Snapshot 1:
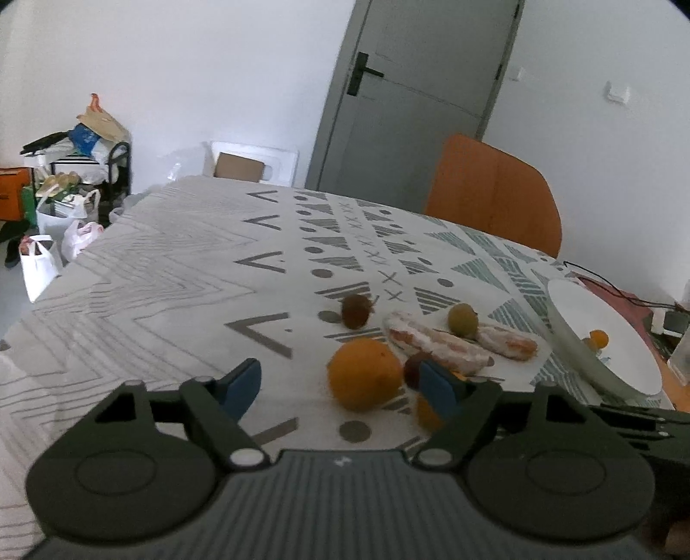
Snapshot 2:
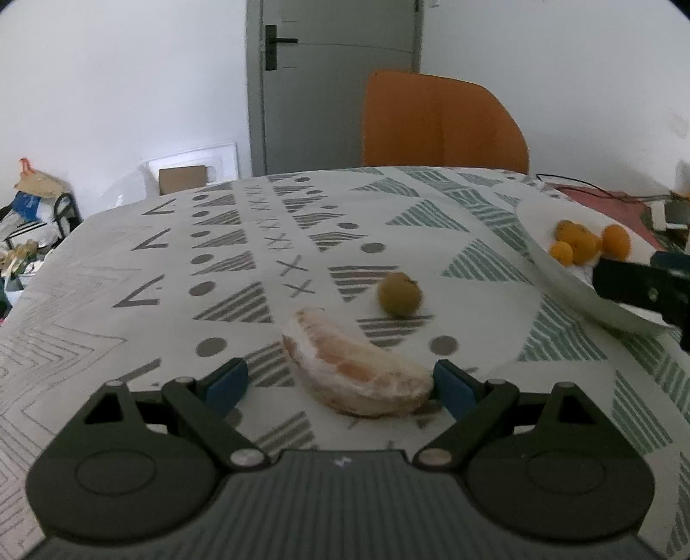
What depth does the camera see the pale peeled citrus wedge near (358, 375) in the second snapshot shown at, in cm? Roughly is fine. 14 cm
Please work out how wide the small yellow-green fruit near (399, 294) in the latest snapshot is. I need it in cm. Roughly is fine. 3 cm
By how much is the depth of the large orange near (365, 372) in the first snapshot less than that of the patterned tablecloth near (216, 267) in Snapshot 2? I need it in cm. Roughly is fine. 6 cm
